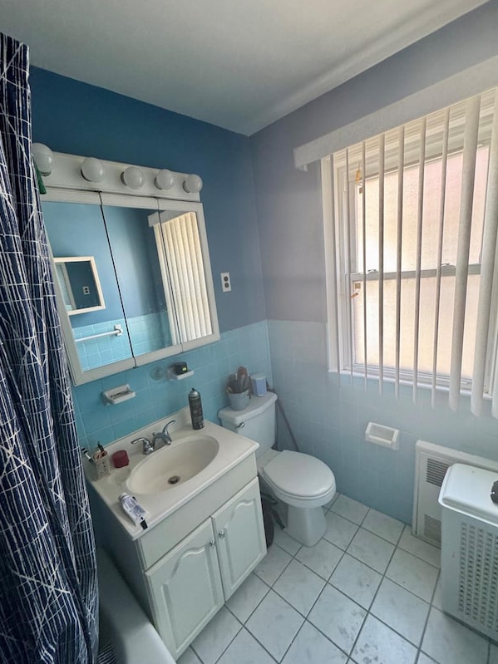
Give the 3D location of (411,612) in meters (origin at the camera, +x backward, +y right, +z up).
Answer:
(-1.23, 0.74, -1.27)

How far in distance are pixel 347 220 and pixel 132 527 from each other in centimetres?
170

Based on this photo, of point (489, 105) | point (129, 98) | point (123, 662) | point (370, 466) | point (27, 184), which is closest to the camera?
point (27, 184)

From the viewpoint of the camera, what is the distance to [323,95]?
1462 millimetres

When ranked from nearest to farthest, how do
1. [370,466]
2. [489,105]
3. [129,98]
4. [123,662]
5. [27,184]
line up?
[27,184] → [123,662] → [489,105] → [129,98] → [370,466]

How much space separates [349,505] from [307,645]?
826 millimetres

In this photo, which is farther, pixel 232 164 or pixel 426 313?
pixel 232 164

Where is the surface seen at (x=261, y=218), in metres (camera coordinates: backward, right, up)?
(-1.87, 0.08, 0.75)

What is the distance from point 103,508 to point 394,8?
2252 millimetres

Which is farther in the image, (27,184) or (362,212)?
(362,212)

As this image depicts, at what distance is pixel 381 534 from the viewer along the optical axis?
161 cm

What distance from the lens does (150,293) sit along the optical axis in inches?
54.1

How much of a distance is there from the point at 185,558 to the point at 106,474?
477 mm

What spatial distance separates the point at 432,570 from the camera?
4.57ft

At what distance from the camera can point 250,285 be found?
1894 millimetres

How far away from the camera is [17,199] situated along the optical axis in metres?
0.64

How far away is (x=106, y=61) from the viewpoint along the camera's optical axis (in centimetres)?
109

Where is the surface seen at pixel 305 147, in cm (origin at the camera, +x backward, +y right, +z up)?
(-146, 29, 94)

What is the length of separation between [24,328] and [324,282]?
1423 millimetres

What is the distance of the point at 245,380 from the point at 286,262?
803 mm

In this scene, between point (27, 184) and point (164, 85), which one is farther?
point (164, 85)

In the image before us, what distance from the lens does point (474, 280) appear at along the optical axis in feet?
4.07

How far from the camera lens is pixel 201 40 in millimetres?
1070
